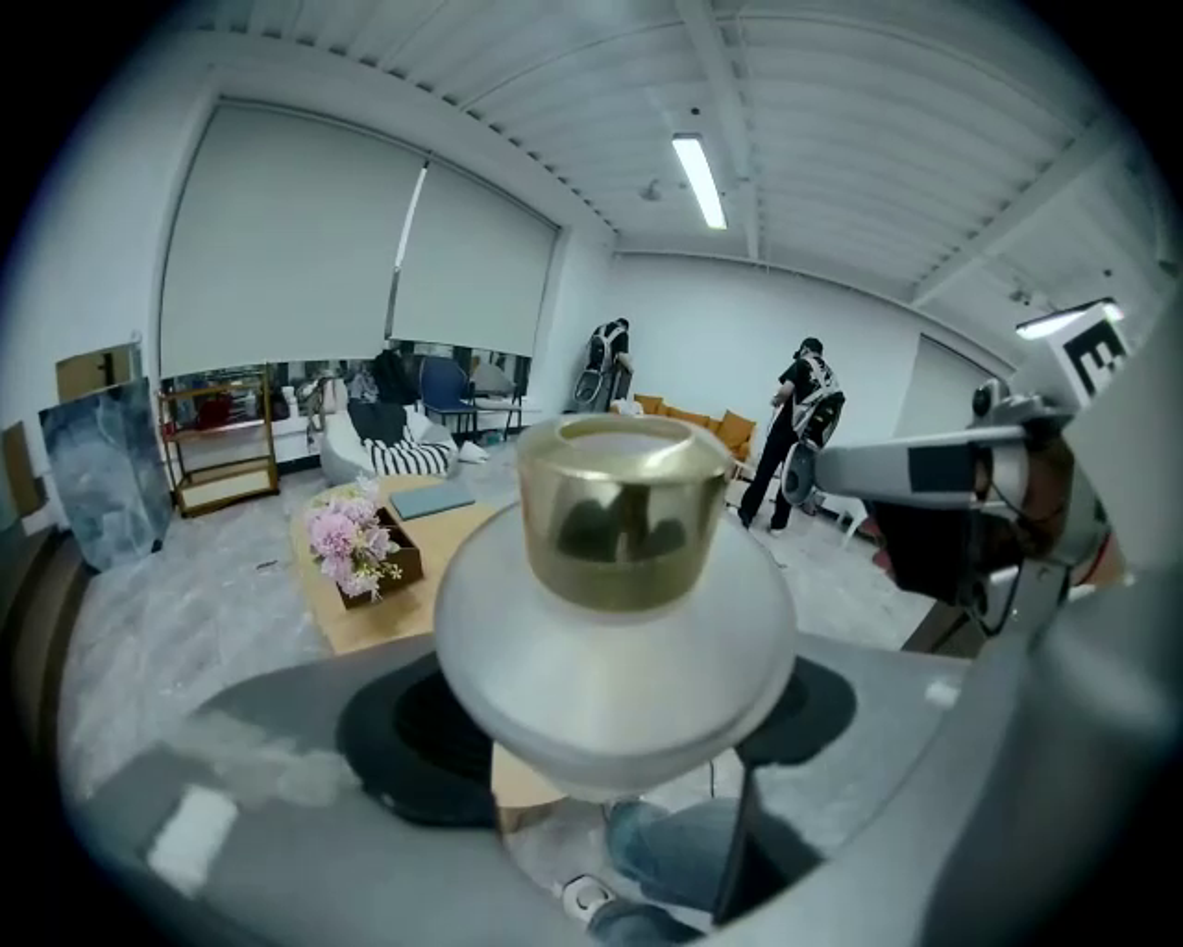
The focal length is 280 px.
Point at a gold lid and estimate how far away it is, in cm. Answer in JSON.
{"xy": [618, 502], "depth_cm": 6.7}
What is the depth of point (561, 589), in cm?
7.1
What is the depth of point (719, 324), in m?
2.887
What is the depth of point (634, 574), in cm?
6.8
